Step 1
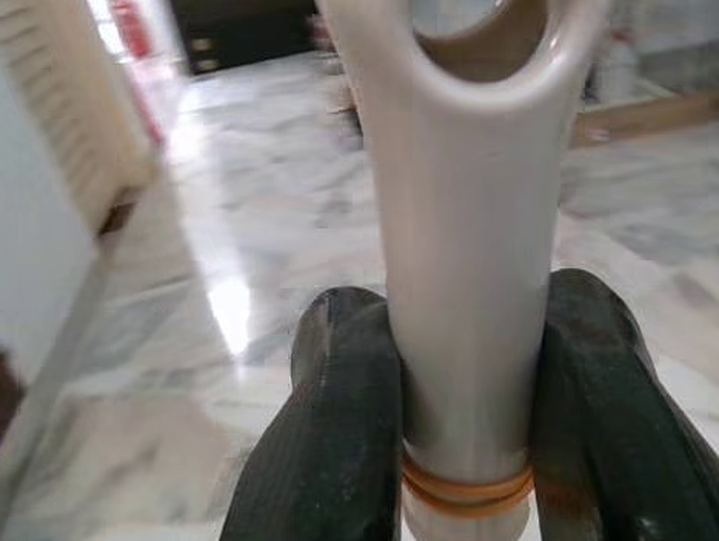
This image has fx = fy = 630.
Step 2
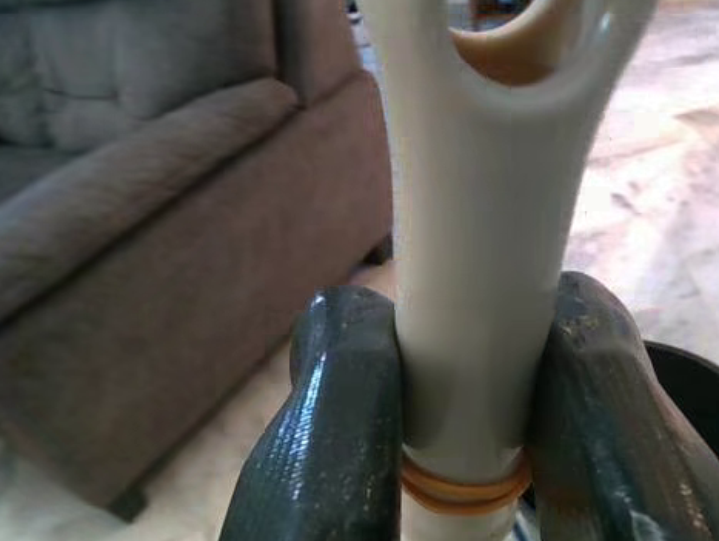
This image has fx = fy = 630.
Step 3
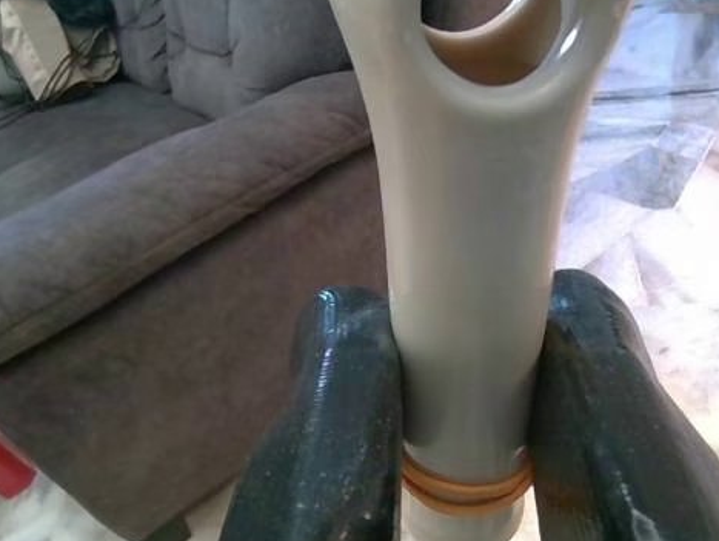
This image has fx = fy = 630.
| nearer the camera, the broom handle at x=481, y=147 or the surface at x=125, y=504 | The broom handle at x=481, y=147. |
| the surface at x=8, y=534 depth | 1113 millimetres. |
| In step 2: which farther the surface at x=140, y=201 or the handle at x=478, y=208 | The surface at x=140, y=201. |
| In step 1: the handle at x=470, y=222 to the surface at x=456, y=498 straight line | 46 millimetres. |
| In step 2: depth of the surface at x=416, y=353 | 80 millimetres. |
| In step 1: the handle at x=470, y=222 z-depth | 67 millimetres. |
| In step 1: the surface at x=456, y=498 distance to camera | 91 millimetres. |
